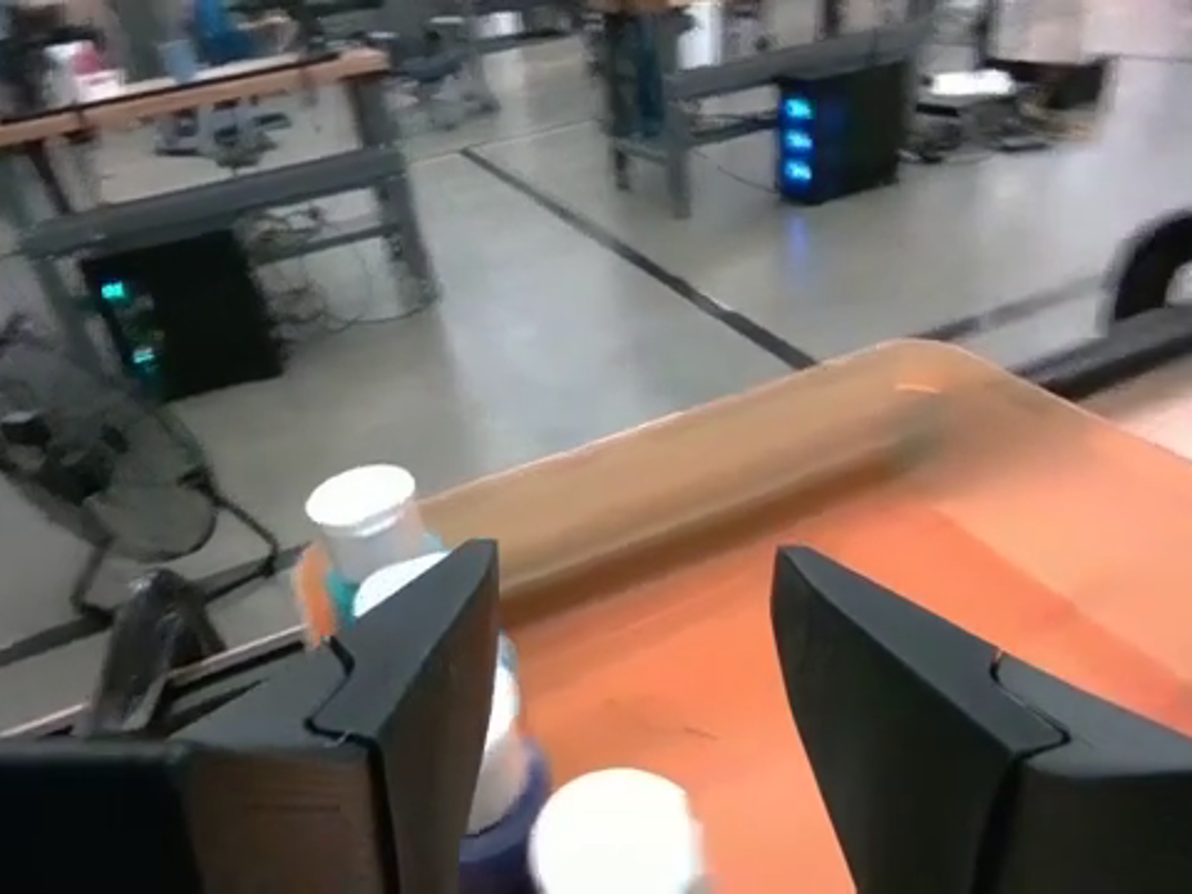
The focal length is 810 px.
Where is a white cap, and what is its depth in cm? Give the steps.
Position in the image: (617, 835)
Edge pixels: (535, 830), (699, 830)
Apparent size = 699 − 535 = 164 px
Actual size ≈ 2.6 cm
Depth = focal length × actual size / apparent size = 810 × 2.6 / 164 = 12.8 cm
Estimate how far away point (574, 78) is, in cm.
550.3
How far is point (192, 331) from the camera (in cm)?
248.9
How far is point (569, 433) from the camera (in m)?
2.075
